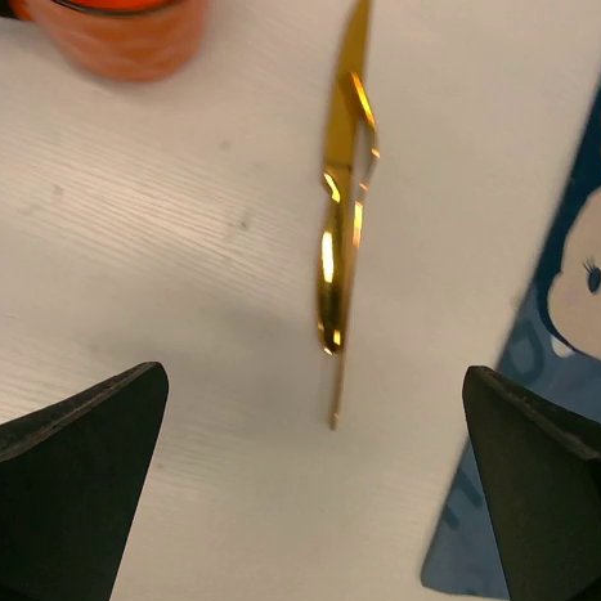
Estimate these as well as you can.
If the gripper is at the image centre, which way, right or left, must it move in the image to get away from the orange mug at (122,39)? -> right
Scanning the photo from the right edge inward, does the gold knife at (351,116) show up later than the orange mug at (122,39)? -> no
